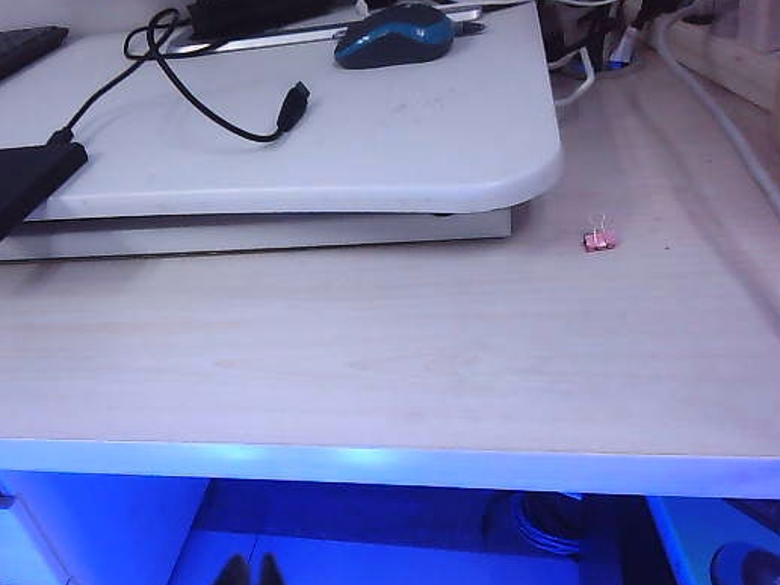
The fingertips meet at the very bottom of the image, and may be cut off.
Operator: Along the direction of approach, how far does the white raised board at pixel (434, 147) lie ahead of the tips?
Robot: 13.2 in
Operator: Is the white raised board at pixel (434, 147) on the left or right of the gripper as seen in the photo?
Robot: right
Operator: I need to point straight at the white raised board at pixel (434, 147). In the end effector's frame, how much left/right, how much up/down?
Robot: right: 2.7 in; down: 2.3 in
